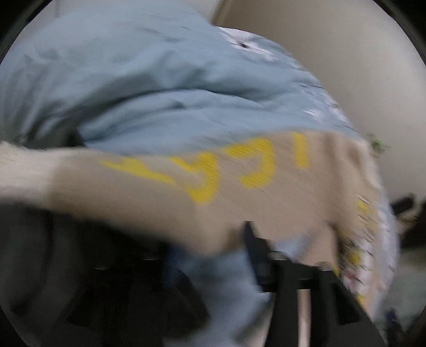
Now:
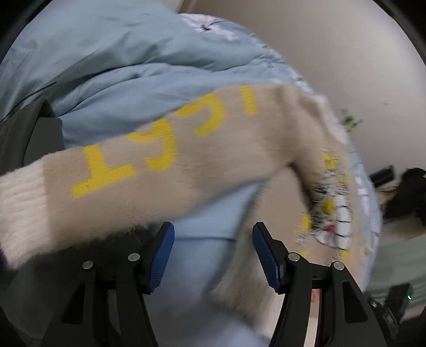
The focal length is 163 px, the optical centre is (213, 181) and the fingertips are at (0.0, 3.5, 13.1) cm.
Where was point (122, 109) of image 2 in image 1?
[164, 148]
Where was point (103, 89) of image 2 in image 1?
[140, 116]
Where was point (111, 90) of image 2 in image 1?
[150, 121]
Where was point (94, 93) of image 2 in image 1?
[129, 118]
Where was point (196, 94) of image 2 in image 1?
[248, 136]
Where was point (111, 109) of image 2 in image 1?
[151, 147]
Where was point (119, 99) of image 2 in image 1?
[160, 136]
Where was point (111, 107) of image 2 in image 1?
[151, 144]
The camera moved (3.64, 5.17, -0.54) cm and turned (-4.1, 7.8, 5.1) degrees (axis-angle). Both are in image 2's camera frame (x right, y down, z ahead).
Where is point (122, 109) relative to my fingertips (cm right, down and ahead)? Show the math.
Match in image 1: (164, 148)
Lens distortion: too large to triangulate
Depth ≈ 18.3 cm
Right of the camera ≈ -12.4 cm
Down from the camera ≈ -9.9 cm
Offset = (right, down, depth) - fingertips = (-12.4, -9.9, 18.3) - (0.0, 3.5, 13.1) = (-12.4, -13.4, 5.2) cm
If I closed now, would that point be between the fingertips? no
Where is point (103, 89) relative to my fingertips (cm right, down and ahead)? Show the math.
Match in image 1: (140, 116)
Lens distortion: too large to triangulate
Depth ≈ 17.9 cm
Right of the camera ≈ -17.0 cm
Down from the camera ≈ -14.2 cm
Offset = (right, down, depth) - fingertips = (-17.0, -14.2, 17.9) - (0.0, 3.5, 13.1) = (-17.0, -17.7, 4.8) cm
If I closed now, would that point be between the fingertips? no
